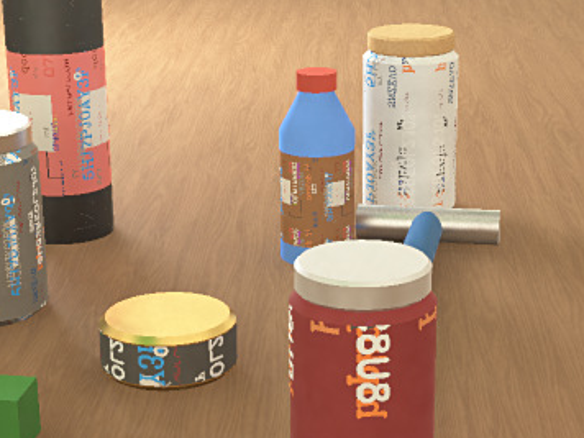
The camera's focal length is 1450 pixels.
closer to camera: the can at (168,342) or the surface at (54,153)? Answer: can at (168,342)
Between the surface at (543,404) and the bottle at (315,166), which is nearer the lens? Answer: surface at (543,404)
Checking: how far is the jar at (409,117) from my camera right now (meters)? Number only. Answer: 1.156
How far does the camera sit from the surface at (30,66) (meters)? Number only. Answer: 1.099
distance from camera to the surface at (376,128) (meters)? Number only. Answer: 1.172
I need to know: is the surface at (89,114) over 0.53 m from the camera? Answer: Yep
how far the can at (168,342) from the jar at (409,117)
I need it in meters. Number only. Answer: 0.377
